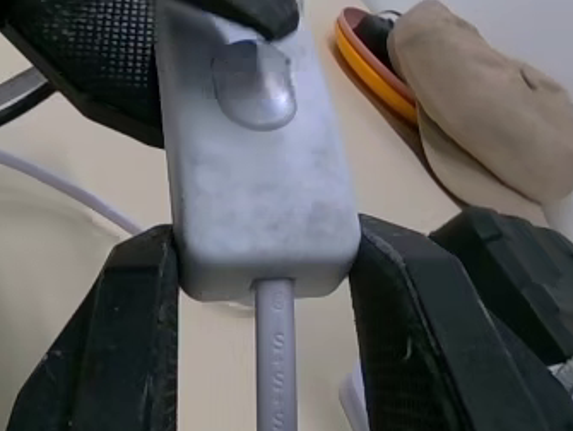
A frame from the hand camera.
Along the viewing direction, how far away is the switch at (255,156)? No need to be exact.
0.09 m

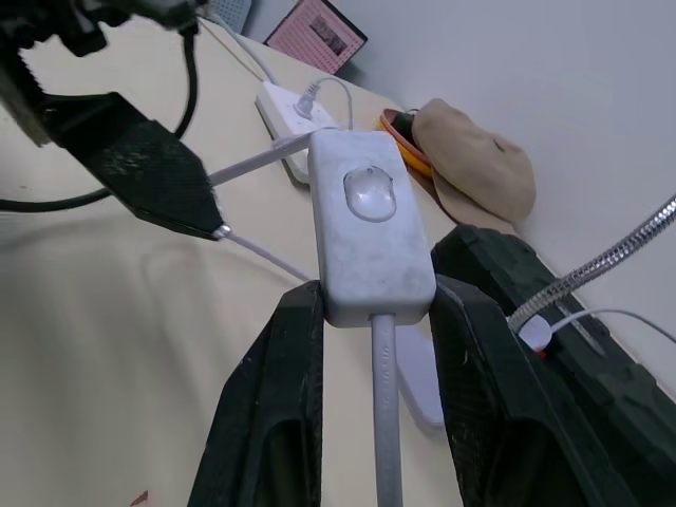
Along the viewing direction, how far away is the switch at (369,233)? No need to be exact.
0.10 m

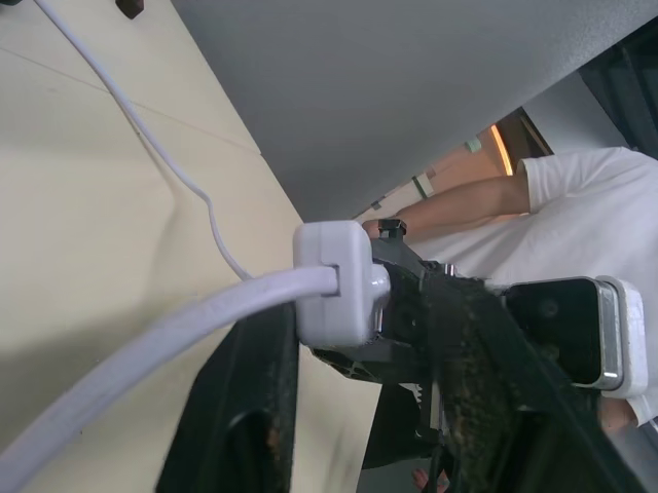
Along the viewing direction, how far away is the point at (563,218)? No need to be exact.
0.76 m

